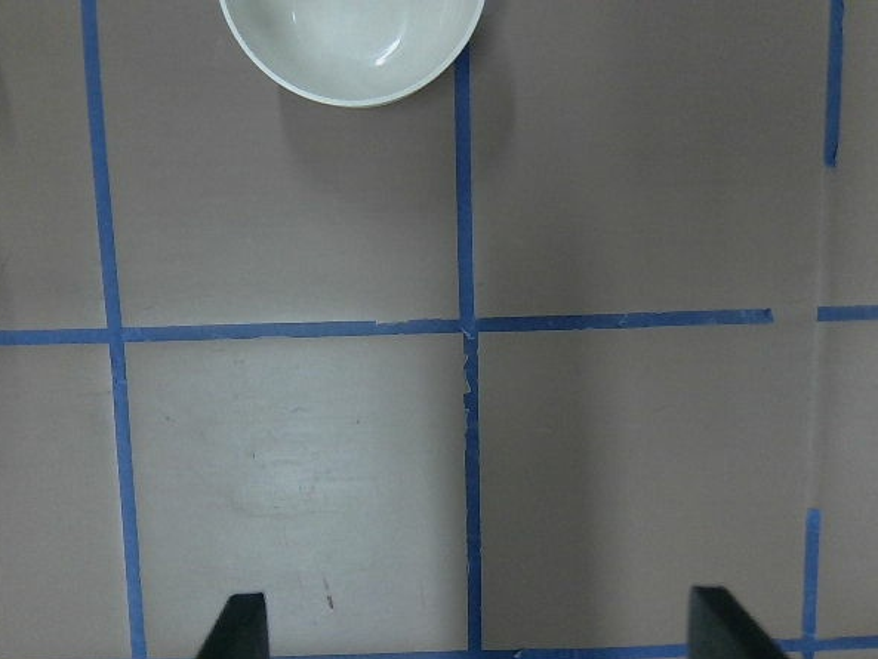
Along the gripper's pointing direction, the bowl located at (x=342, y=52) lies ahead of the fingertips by 0.313 meters.
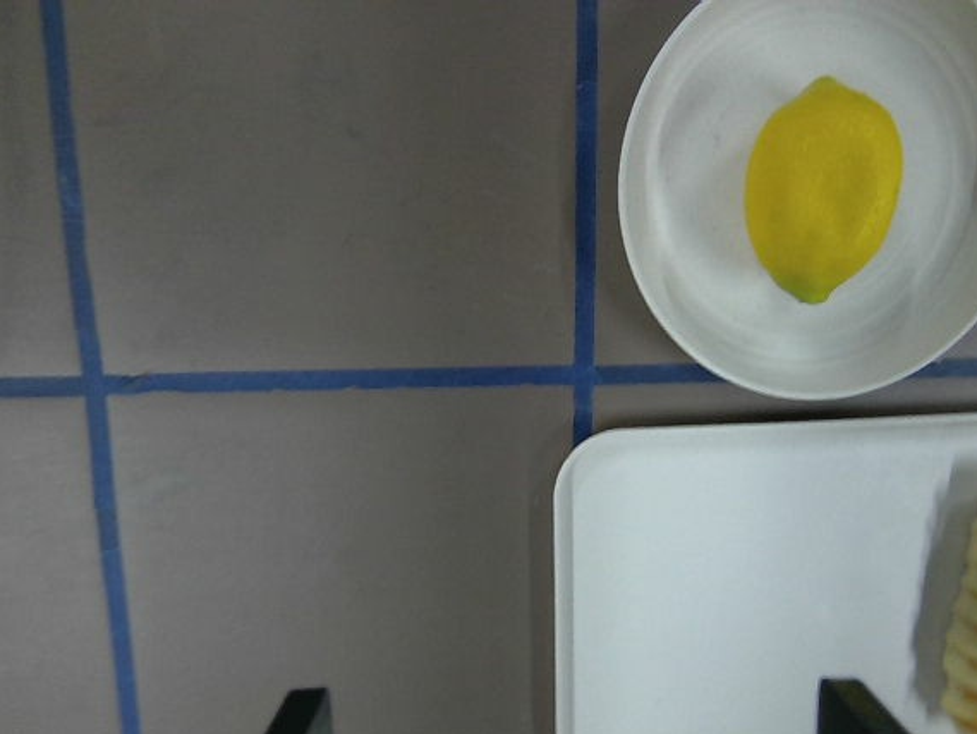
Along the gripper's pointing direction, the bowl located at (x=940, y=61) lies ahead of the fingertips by 0.235 meters.
